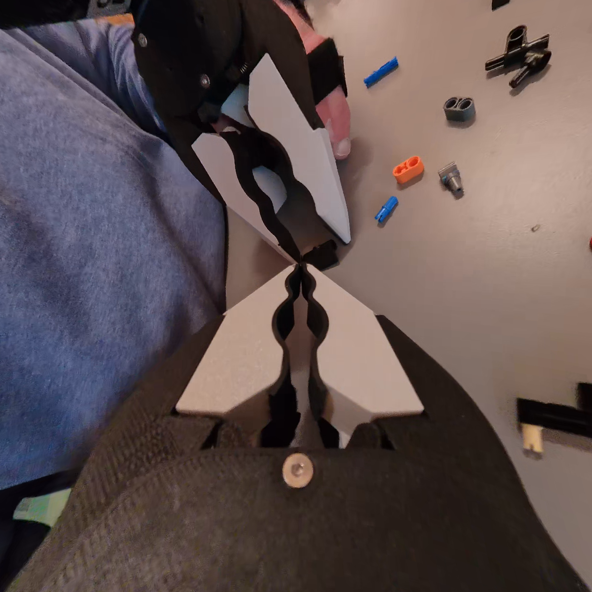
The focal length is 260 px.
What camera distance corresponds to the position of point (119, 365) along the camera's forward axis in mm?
188

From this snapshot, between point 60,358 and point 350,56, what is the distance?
31.3 centimetres

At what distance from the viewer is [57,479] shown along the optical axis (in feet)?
0.628

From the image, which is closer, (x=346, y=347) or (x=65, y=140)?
(x=346, y=347)

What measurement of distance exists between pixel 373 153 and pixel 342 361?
152mm

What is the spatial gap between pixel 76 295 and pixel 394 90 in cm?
25.6

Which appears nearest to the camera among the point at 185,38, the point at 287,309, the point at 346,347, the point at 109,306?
the point at 346,347

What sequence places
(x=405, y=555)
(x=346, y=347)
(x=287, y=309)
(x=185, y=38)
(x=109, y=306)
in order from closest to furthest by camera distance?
(x=405, y=555) → (x=346, y=347) → (x=287, y=309) → (x=185, y=38) → (x=109, y=306)

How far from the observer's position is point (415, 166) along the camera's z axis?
0.459 ft

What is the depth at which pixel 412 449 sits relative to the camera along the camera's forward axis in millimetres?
57

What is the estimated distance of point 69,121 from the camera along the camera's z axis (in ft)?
0.646

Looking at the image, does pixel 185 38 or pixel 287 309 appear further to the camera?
pixel 185 38

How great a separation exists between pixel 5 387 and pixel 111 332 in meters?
0.057

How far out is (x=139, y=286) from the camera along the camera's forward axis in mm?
200

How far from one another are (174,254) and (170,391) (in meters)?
0.174

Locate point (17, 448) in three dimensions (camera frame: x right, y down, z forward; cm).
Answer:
(-16.6, 9.1, 16.2)

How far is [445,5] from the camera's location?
16.1 centimetres

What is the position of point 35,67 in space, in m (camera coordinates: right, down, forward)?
(-0.195, -0.172, 0.197)

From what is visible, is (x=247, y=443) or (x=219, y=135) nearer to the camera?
(x=247, y=443)

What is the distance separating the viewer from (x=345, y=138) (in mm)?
168

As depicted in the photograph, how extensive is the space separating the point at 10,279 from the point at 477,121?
0.916 ft

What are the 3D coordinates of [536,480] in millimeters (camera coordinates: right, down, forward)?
(82, 63, 89)

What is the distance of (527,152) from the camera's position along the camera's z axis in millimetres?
113
